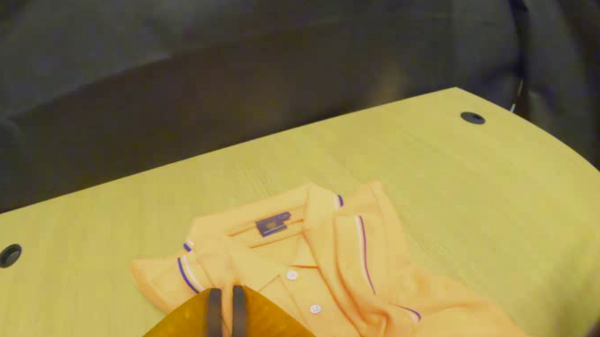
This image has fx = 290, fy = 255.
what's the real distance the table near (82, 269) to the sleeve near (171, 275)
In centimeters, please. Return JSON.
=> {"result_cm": 16.3}
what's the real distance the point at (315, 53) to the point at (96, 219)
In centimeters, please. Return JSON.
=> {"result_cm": 49.3}
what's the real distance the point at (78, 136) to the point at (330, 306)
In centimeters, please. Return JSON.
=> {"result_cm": 47.4}
